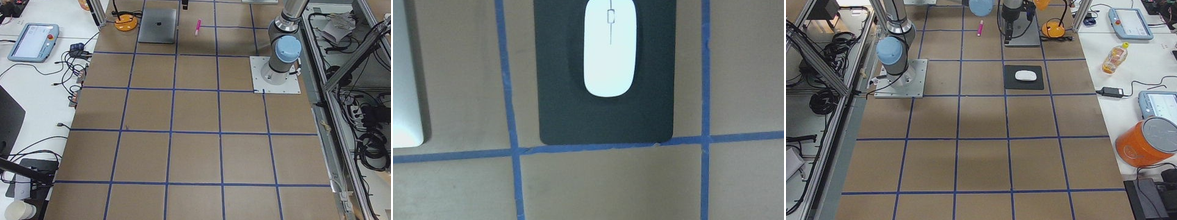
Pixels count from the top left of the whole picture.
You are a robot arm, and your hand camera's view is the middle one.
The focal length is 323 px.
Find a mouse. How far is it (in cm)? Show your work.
Location: (609, 44)
Edges: (584, 44), (636, 44)
Size in pixels = 636 - 584 = 52 px
Real size ~ 5.9 cm
Depth = focal length * real size / size in pixels = 323 * 5.9 / 52 = 36.6 cm
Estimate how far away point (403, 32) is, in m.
0.374
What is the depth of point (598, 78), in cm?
37.7
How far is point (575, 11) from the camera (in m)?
0.375
